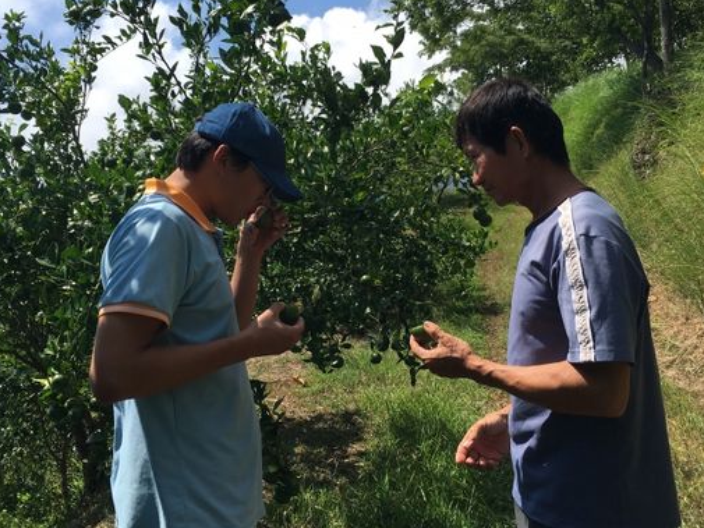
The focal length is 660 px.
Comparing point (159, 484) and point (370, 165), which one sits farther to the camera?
point (370, 165)

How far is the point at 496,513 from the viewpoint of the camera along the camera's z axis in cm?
342

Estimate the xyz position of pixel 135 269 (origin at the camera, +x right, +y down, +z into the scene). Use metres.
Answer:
(-0.47, 0.01, 1.44)

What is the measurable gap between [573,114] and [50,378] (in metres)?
15.6

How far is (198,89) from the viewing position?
10.1 ft

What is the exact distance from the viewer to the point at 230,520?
62.7 inches

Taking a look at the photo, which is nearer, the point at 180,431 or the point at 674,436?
the point at 180,431

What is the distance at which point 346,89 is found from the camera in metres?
2.93

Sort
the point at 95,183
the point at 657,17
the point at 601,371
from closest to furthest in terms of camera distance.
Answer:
the point at 601,371
the point at 95,183
the point at 657,17

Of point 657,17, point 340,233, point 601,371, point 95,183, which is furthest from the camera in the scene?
point 657,17

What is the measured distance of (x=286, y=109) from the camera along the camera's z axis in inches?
134

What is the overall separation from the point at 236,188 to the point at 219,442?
0.64 m

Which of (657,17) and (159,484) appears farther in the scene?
(657,17)

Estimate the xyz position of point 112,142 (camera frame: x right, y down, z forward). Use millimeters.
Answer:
(-1399, -708, 3792)

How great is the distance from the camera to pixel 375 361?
3.48 metres

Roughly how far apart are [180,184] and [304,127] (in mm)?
1706

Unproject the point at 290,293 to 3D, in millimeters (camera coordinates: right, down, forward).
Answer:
(-329, 156, 3518)

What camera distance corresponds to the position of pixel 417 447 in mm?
4138

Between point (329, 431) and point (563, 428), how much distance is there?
11.2 ft

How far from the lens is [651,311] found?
227 inches

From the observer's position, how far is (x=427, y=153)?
140 inches

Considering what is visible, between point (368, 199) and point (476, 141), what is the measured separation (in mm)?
1483

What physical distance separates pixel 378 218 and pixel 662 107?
6.38 m
